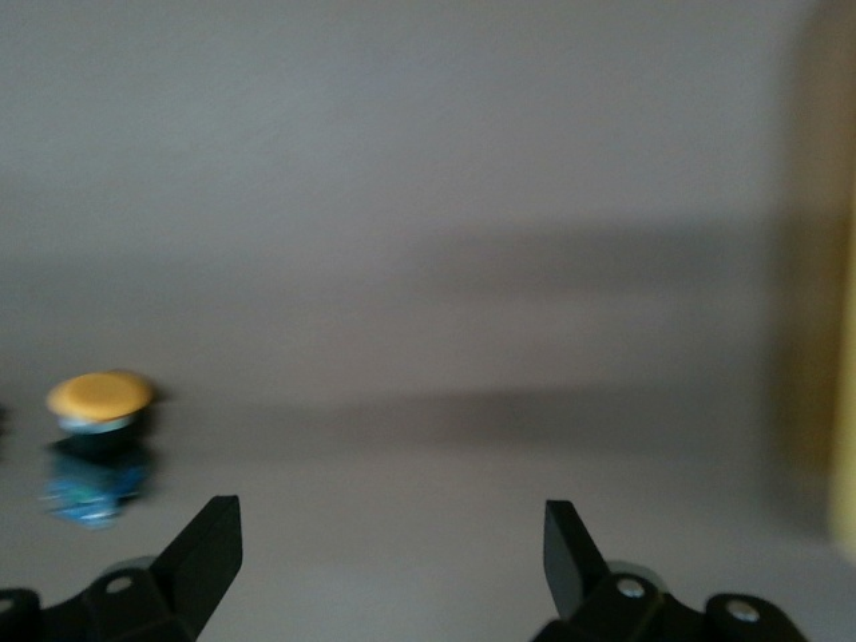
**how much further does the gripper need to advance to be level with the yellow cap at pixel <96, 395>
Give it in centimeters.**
10.3

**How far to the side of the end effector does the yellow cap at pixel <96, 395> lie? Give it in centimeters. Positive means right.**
-16.0

